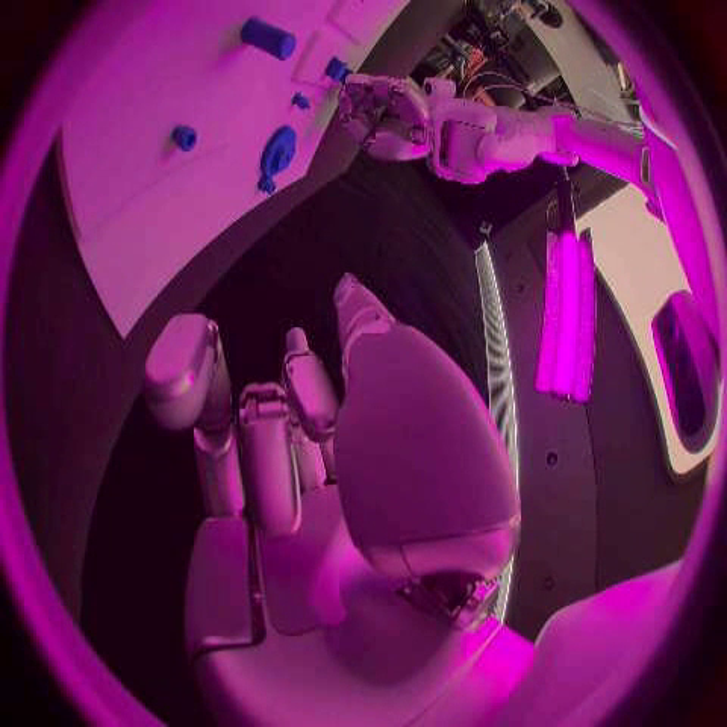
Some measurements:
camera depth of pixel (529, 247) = 1.60 meters
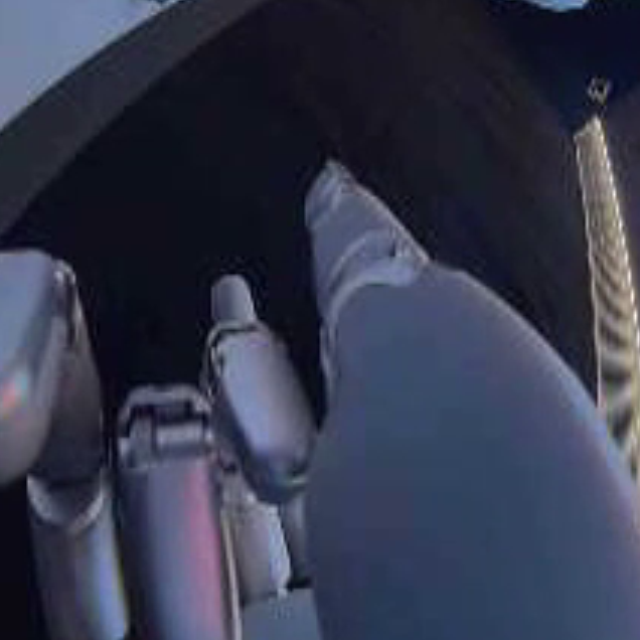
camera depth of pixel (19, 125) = 0.23 meters
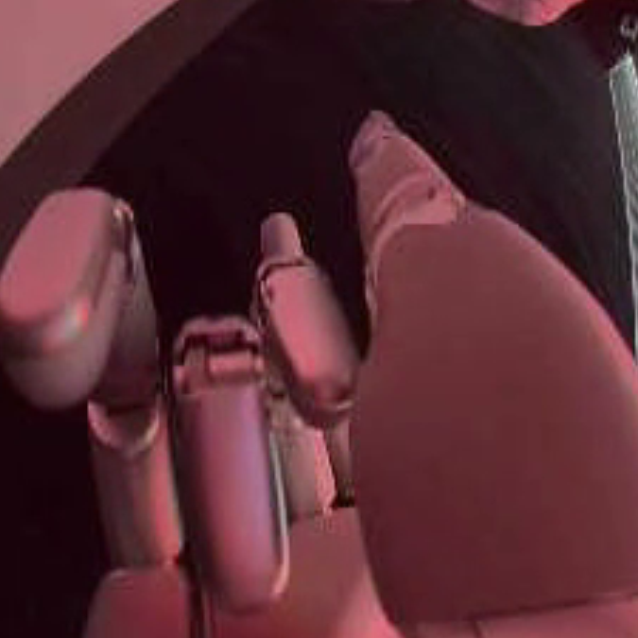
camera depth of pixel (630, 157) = 1.60 meters
